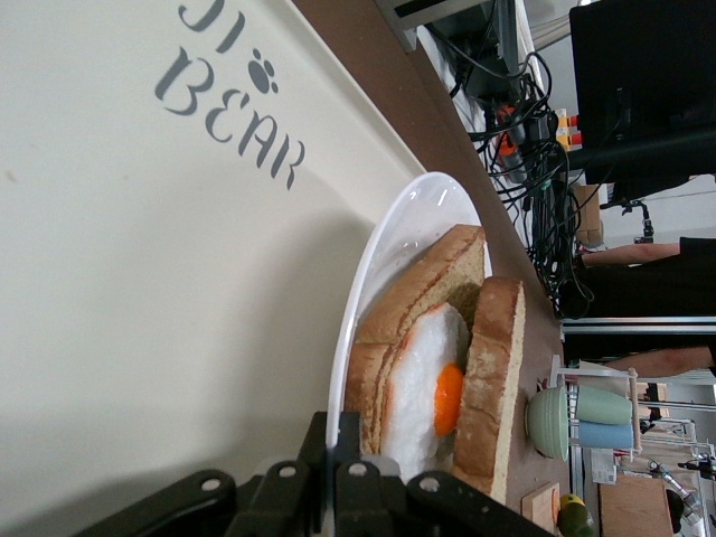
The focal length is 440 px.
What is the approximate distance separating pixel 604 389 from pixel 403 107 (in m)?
0.894

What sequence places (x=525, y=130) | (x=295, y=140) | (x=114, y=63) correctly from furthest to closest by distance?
(x=525, y=130) → (x=295, y=140) → (x=114, y=63)

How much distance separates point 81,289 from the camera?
12.4 cm

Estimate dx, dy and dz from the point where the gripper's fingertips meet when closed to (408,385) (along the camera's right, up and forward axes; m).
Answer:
(0.031, 0.014, 0.024)

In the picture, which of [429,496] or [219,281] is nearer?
[429,496]

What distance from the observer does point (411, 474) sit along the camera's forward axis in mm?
193

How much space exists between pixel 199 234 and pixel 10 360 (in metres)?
0.071

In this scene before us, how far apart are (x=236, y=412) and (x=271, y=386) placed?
2.1 cm

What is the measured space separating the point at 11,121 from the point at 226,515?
4.56 inches

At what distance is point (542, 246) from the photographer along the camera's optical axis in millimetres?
944

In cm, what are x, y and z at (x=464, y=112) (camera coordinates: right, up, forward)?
(12.1, 18.9, 50.7)

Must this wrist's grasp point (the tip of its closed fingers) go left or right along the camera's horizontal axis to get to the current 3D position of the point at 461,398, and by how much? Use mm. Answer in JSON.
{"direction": "right", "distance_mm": 58}

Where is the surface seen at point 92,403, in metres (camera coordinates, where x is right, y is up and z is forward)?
(-0.078, -0.038, 0.124)

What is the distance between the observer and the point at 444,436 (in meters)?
0.209

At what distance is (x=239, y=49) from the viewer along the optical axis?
188 mm

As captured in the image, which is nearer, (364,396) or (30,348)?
(30,348)

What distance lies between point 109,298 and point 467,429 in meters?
0.149

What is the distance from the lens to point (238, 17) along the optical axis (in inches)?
7.44

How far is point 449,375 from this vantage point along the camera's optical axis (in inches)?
8.13

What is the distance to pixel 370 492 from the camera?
0.107 m

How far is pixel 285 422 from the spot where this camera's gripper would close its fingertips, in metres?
0.039

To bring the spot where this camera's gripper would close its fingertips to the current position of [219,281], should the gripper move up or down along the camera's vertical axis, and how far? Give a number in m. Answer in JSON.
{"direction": "up", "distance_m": 0.059}

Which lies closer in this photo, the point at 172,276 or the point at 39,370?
the point at 39,370

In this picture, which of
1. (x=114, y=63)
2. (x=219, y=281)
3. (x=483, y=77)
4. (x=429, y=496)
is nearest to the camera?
(x=429, y=496)

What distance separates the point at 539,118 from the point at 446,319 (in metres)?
0.650

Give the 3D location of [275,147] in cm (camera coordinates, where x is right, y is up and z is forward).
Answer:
(-4.1, 6.0, 20.4)

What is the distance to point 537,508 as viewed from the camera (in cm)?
67.6
